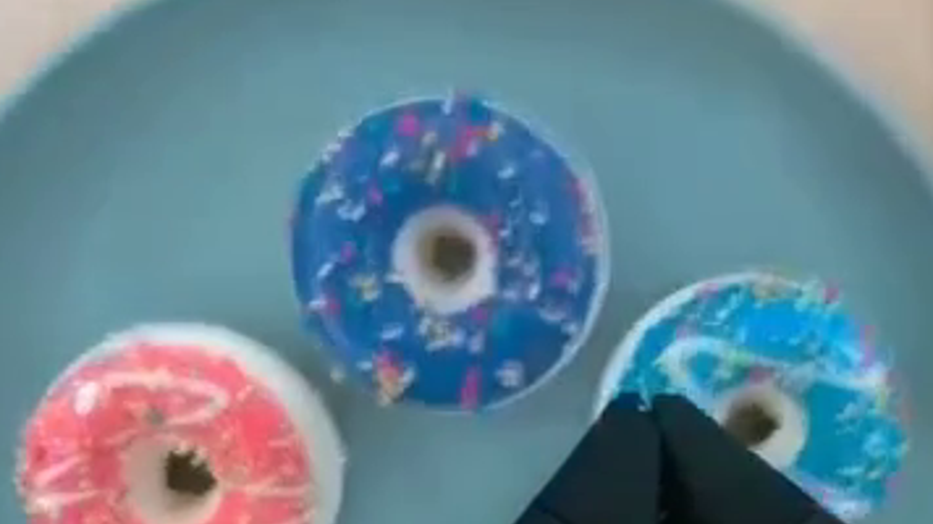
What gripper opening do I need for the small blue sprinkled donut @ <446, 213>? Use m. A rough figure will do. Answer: 0.04 metres
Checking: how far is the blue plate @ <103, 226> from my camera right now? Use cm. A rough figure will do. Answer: 13 centimetres
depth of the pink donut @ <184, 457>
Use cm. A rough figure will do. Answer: 13 centimetres
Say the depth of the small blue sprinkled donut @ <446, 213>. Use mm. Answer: 124 millimetres
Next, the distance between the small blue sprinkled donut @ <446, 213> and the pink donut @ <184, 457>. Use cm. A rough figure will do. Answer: 5 centimetres
